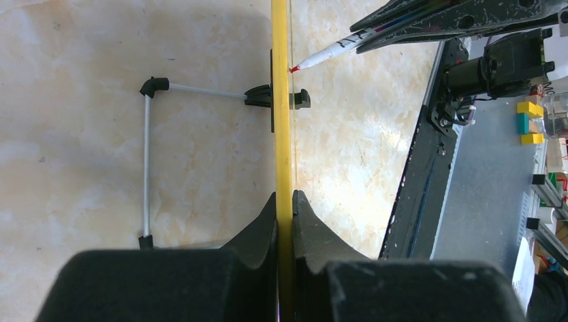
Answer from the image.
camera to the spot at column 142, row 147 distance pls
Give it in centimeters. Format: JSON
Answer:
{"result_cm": 25.3}
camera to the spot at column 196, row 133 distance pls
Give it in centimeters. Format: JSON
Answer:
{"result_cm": 28.0}
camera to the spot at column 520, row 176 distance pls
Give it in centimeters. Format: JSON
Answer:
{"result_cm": 72.7}
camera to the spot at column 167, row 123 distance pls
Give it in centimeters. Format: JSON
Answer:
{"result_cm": 26.5}
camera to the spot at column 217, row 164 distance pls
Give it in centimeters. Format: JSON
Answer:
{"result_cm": 29.0}
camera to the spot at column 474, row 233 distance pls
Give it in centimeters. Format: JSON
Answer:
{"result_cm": 58.0}
